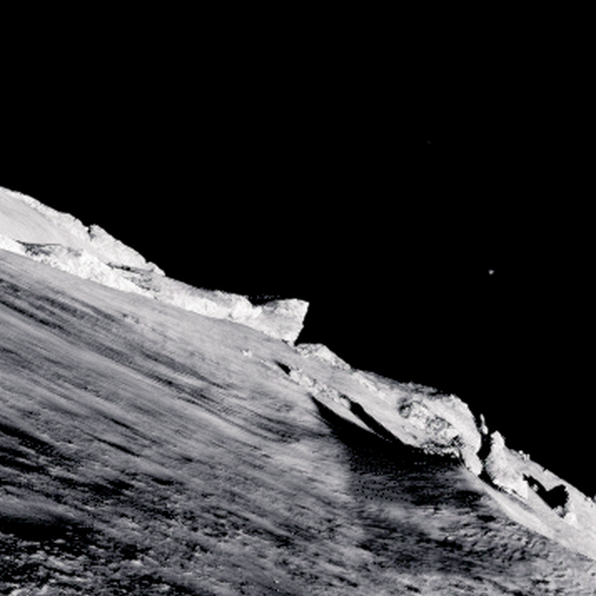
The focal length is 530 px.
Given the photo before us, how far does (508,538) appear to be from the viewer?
17.4 meters

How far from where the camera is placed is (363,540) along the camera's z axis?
12022 millimetres

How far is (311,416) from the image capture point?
3131cm

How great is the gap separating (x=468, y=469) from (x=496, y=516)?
564 centimetres

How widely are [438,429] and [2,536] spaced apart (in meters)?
46.7

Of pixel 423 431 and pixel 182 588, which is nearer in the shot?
pixel 182 588

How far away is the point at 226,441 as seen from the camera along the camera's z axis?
48.9 feet

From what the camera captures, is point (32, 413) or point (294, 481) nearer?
point (32, 413)

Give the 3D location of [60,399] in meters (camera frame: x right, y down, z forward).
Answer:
(-4.08, 1.86, 9.48)

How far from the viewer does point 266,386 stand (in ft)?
108

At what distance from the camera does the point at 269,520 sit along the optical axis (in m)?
9.30

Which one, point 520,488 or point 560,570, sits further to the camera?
point 520,488

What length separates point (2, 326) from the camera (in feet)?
43.3

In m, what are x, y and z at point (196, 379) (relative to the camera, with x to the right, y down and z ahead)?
(-4.63, 4.00, 24.93)

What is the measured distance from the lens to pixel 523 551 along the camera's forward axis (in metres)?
16.8

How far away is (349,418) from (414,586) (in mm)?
26743

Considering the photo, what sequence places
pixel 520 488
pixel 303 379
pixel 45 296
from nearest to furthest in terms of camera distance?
pixel 45 296 → pixel 520 488 → pixel 303 379

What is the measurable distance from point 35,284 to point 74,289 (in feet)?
14.0

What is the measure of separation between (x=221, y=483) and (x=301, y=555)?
8.63ft

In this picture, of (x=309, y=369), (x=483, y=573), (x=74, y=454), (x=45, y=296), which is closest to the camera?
(x=74, y=454)

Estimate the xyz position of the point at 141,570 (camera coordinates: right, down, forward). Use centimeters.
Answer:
(-126, 223, 420)

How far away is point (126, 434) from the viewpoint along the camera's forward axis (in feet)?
31.7

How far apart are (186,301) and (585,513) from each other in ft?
161
